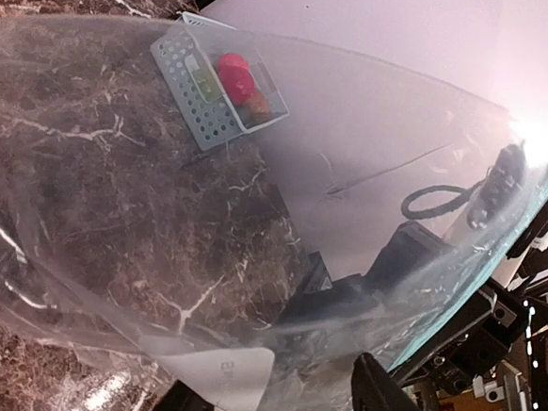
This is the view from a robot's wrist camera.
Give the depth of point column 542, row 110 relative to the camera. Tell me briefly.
That's 0.535 m.

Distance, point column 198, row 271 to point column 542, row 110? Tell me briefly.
My estimate is 0.778 m.

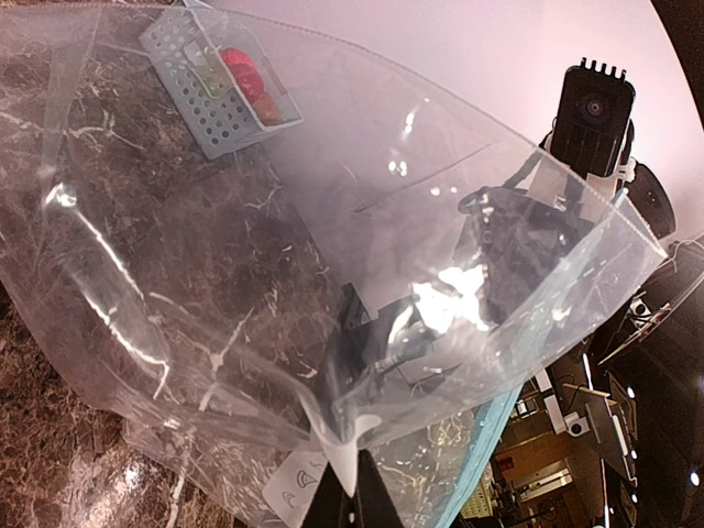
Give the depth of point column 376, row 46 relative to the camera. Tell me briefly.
That's 0.641 m.

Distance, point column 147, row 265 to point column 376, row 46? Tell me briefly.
My estimate is 0.643 m.

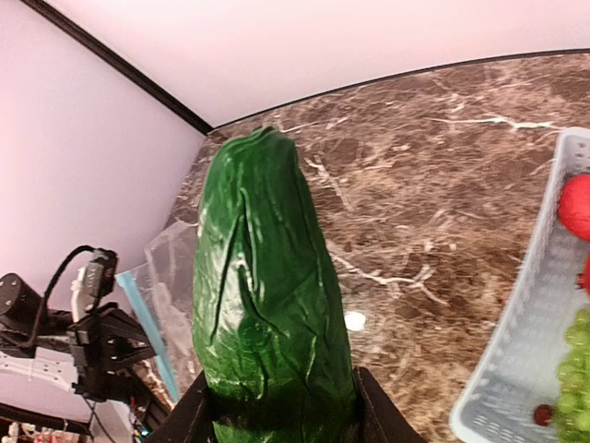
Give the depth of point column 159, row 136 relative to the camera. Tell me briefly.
That's 0.883 m.

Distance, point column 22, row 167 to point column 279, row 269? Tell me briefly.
My estimate is 0.859 m.

